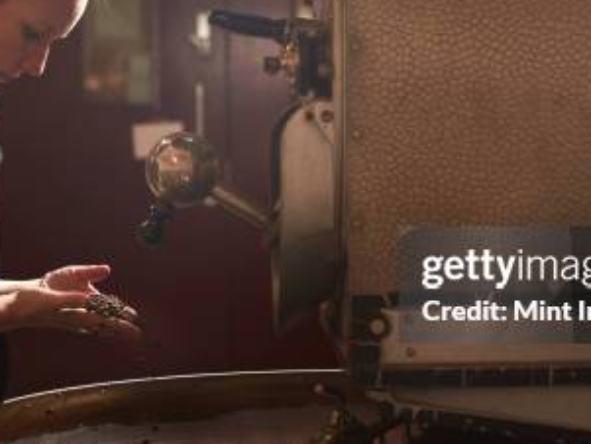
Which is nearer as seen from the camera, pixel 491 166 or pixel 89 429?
pixel 491 166

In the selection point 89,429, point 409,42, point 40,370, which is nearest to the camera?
point 409,42

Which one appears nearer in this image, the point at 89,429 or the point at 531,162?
the point at 531,162

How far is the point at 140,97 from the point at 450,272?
110 inches

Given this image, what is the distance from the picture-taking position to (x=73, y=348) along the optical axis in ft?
13.2

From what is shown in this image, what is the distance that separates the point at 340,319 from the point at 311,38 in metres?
0.26

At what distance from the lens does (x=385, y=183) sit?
1332 mm

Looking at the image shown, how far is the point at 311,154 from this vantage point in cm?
140

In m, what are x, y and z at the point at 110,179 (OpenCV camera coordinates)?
(-0.49, -0.11, 4.07)

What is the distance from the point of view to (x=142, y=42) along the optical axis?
4.05 m

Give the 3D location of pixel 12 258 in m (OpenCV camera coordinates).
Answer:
(-0.75, 0.10, 4.08)

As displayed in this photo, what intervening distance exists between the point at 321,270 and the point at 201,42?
269cm

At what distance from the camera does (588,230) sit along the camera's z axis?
4.43ft

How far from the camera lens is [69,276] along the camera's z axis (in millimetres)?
1558

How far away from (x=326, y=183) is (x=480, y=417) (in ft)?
0.82

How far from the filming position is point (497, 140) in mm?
1338

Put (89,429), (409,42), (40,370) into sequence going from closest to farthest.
(409,42)
(89,429)
(40,370)

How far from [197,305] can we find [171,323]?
3.3 inches

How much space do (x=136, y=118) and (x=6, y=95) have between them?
0.35m

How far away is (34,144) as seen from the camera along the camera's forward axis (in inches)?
160

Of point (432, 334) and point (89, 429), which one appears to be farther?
point (89, 429)

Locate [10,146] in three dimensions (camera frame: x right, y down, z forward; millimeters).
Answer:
(-760, -202, 4071)

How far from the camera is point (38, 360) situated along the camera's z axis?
404 centimetres
